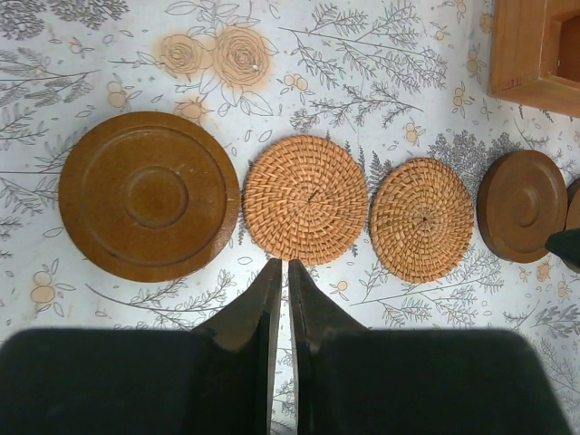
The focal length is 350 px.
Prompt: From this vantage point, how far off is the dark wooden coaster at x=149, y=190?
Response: ~227 millimeters

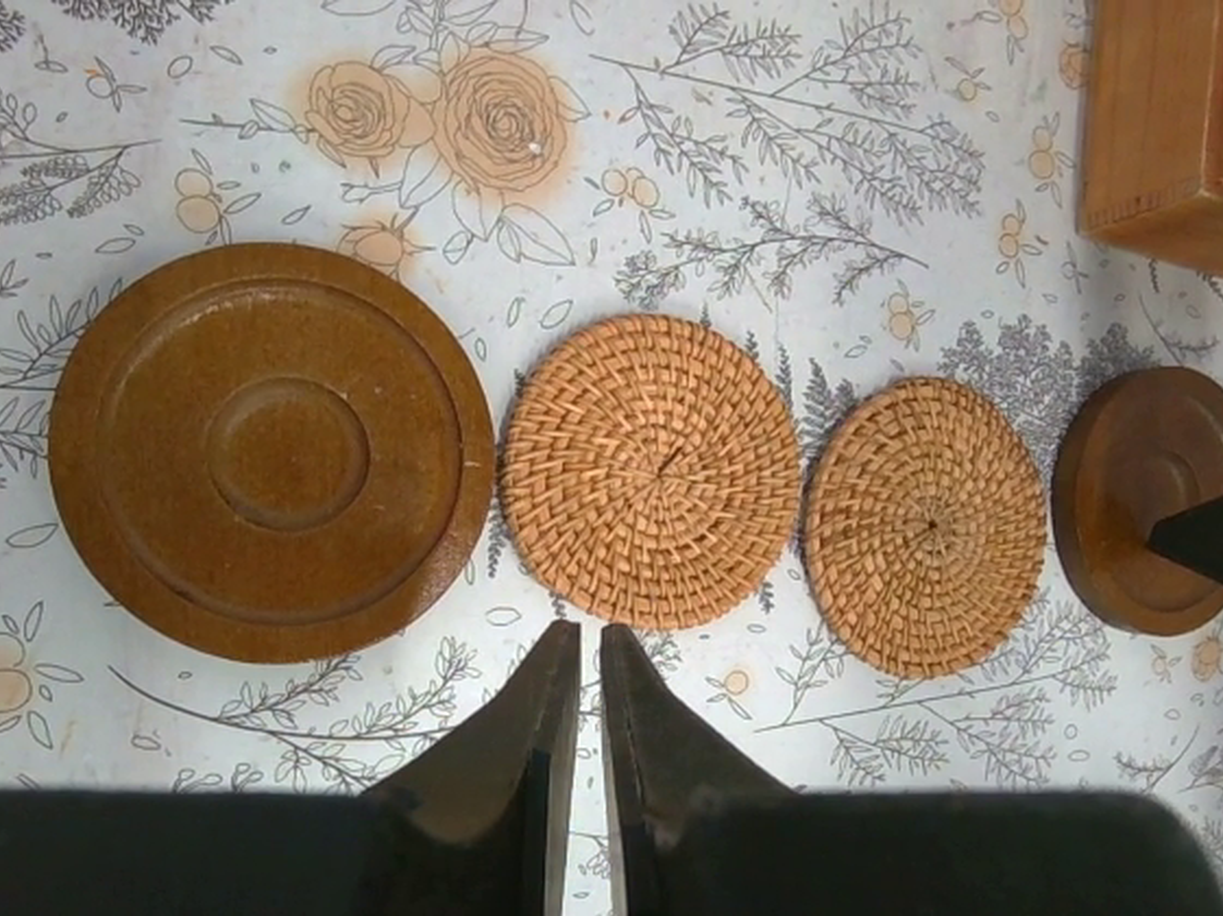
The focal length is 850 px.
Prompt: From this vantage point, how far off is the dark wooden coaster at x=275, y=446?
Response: ~222 millimeters

